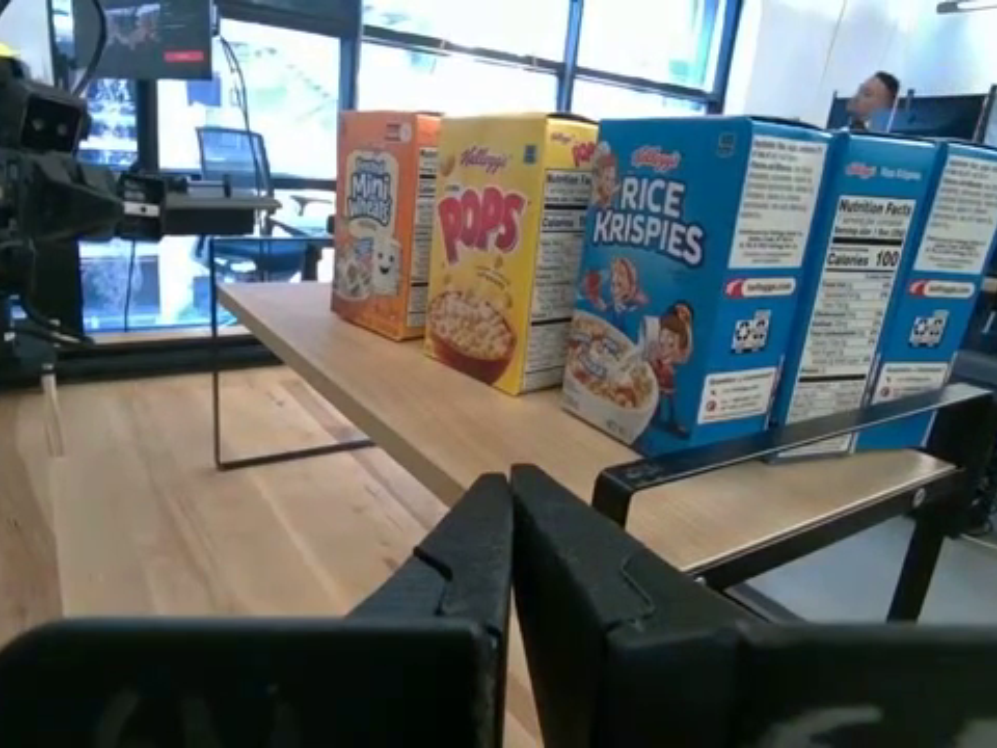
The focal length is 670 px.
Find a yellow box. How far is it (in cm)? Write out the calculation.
Location: (516, 179)
Opposite edges: (498, 388), (519, 115)
Span in pixels = sqrt((519 - 498)**2 + (388 - 115)**2) = 274 px
Physical span ~ 11.9 cm
Distance from the camera = focal length * physical span / span in pixels = 670 * 11.9 / 274 = 29.1 cm
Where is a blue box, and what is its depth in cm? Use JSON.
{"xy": [707, 179], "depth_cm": 21.7}
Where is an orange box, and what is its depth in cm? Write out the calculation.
Location: (387, 138)
Opposite edges: (379, 332), (390, 112)
Span in pixels = sqrt((390 - 379)**2 + (332 - 112)**2) = 220 px
Physical span ~ 11.8 cm
Distance from the camera = focal length * physical span / span in pixels = 670 * 11.8 / 220 = 35.9 cm
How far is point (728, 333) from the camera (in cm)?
22.4
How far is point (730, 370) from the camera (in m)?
0.23
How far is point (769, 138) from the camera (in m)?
0.21
